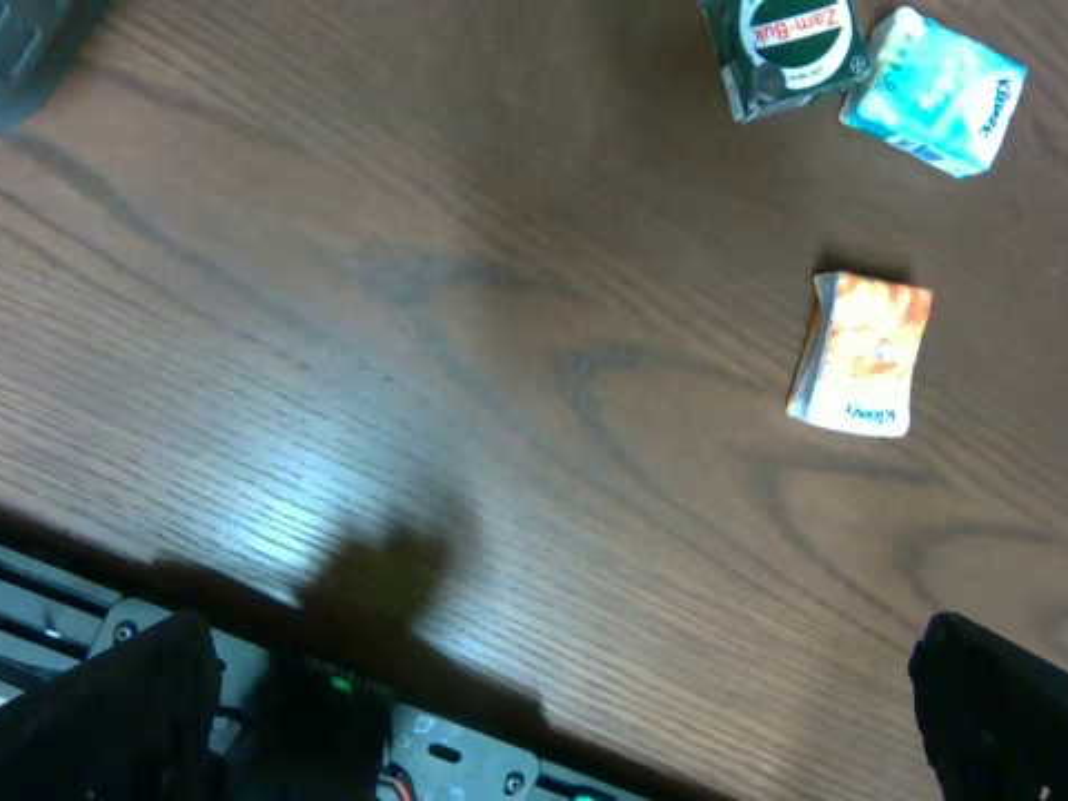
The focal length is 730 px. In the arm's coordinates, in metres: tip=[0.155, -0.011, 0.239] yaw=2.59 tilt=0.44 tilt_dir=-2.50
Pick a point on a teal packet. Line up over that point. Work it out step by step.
Teal packet: pixel (937, 99)
Where the gripper would land: (465, 445)
Offset right in the picture ≈ 0.218 m
Offset up in the picture ≈ 0.166 m
Picture right, in the arm's axes = (cos(yaw), sin(yaw)) = (cos(2.59), sin(2.59)) = (-0.852, 0.524)
Picture up, in the arm's axes = (-sin(yaw), cos(yaw)) = (-0.524, -0.852)
Move = offset right × picture right + offset up × picture up = 0.218 × (-0.852, 0.524) + 0.166 × (-0.524, -0.852) = (-0.273, -0.027) m
Goal = tip + move = (0.155, -0.011) + (-0.273, -0.027) = (-0.118, -0.038) m
Length of the move = √((-0.273)² + (-0.027)²) = 0.274 m
Lined up before moving (within 0.02 m)? 0.274 ≥ 0.02, so no
